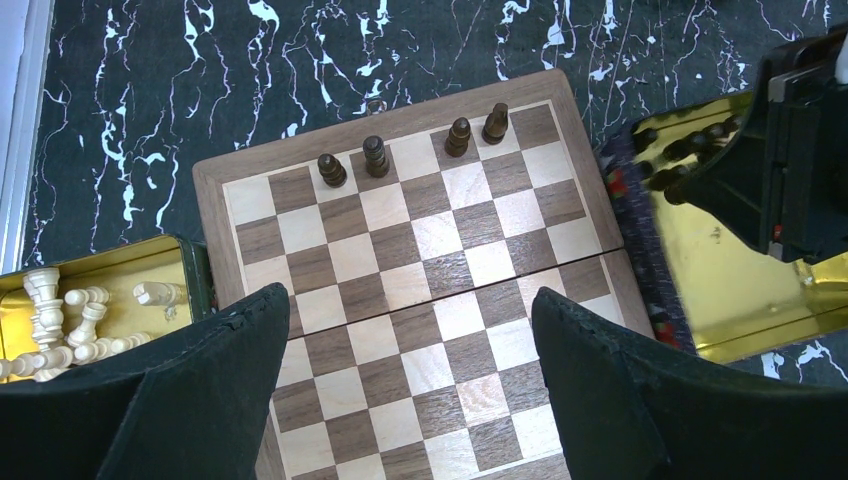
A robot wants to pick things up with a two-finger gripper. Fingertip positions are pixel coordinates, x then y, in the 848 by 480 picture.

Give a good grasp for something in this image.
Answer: [[155, 310], [180, 277]]

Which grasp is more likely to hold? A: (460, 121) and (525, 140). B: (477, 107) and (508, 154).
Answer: B

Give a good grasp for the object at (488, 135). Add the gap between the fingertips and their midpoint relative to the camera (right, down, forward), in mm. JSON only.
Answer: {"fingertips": [[483, 98], [503, 162]], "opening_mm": 50, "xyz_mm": [55, -82, 310]}

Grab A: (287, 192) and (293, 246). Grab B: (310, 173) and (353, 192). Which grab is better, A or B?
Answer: B

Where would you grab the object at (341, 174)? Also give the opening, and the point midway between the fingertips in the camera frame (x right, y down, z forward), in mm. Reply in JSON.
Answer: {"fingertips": [[321, 198], [348, 155]], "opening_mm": 36, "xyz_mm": [-57, -47, 304]}

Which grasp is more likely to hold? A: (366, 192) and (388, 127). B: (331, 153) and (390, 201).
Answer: A

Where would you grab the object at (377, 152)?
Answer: [[352, 168], [401, 155]]

